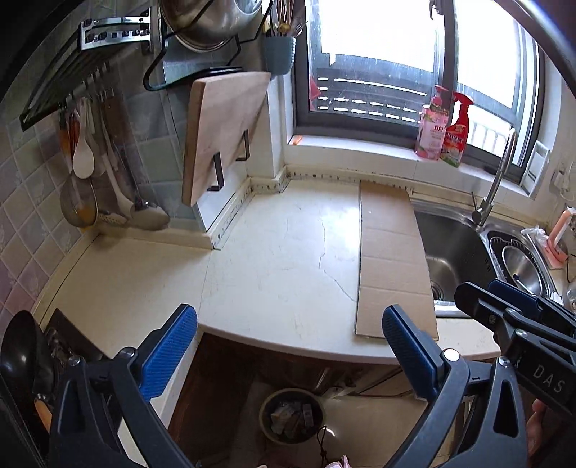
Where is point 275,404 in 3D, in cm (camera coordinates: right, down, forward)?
(-4.7, 65.5, 73.9)

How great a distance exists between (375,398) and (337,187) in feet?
3.08

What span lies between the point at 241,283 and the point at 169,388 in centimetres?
24.8

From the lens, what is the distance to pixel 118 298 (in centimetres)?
39.7

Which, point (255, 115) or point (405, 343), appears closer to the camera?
point (405, 343)

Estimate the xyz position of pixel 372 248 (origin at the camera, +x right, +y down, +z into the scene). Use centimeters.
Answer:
(18.9, 1.0, 46.7)

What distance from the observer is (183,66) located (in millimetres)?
268

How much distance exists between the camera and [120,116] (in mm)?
279

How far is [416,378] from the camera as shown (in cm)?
6.7

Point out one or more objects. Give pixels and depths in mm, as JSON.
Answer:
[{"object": "bin", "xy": [268, 428], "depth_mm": 621}, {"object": "table", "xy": [274, 274], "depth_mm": 442}]

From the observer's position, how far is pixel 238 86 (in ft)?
1.00

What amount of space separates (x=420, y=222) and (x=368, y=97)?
1.555 feet

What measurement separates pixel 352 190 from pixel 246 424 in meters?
1.04

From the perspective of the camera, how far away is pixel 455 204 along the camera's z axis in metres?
0.61

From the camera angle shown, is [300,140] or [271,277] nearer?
[271,277]

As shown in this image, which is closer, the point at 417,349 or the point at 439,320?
the point at 417,349

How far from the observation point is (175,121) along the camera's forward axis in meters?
0.30

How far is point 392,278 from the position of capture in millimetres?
408
